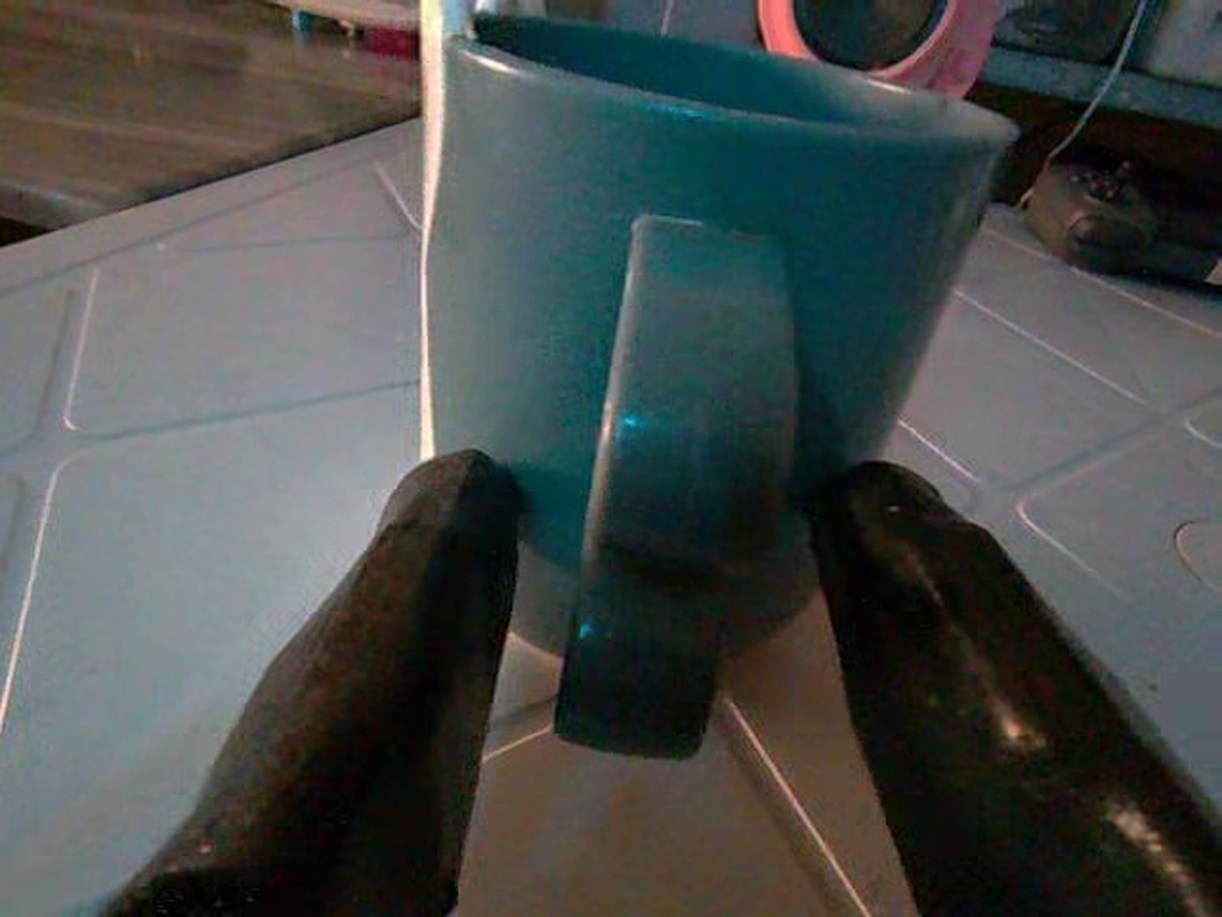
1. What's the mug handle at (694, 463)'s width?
1.7 centimeters.
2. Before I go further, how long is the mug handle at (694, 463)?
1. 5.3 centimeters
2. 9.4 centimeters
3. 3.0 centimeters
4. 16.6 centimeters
1
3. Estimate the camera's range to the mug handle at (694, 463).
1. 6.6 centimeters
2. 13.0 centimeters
1
